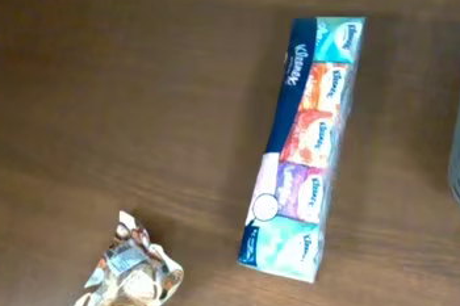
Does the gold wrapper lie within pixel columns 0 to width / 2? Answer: Yes
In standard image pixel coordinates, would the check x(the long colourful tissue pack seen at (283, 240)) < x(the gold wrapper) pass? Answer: No
